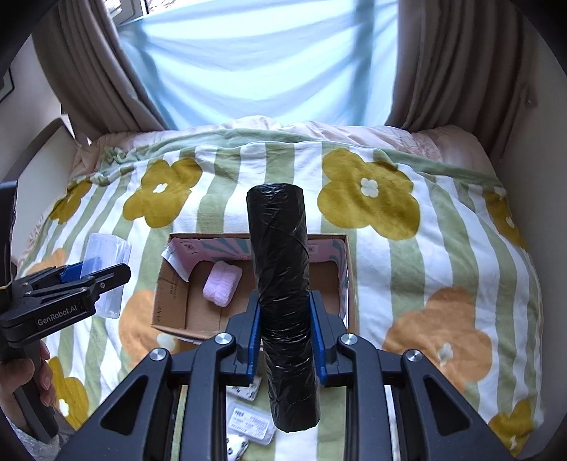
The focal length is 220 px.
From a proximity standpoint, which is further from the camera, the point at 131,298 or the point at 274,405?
the point at 131,298

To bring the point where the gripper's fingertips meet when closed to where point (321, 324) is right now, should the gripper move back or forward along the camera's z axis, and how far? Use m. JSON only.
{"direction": "back", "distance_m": 0.043}

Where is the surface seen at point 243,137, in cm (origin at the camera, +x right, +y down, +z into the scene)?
(-11.6, -30.2, 56.8)

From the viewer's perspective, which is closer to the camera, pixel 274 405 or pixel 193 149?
pixel 274 405

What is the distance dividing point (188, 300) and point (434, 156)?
79.0cm

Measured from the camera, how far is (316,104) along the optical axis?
2.543ft

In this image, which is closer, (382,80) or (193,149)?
(193,149)

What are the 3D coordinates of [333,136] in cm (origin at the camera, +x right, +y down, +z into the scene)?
(14.6, -31.2, 57.2)

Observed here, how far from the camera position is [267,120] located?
1.974 ft

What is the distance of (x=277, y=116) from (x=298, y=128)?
0.353 meters

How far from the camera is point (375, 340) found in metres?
0.342

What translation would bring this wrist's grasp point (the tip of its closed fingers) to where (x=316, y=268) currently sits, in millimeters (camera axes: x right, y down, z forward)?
(60, 12, 271)

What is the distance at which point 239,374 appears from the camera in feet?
0.202

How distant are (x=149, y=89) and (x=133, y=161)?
39.1 cm

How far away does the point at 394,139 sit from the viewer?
54.3cm

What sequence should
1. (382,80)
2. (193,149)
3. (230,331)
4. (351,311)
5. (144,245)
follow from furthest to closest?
1. (382,80)
2. (193,149)
3. (144,245)
4. (351,311)
5. (230,331)

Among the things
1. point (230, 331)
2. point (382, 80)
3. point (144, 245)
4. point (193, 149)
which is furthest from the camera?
point (382, 80)

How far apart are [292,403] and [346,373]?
61mm

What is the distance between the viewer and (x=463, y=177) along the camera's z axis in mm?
479

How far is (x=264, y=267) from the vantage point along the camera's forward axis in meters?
0.104

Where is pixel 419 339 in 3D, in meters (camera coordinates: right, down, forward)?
(0.257, 0.184, 0.322)

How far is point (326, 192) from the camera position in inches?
18.70

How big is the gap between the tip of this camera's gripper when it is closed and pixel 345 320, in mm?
199

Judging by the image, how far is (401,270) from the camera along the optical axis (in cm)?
36.3

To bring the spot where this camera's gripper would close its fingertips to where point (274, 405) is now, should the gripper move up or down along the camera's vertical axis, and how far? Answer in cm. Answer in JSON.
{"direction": "down", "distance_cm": 5.9}

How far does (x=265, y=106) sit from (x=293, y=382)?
96.3cm

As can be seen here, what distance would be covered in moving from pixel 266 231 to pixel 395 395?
0.295ft
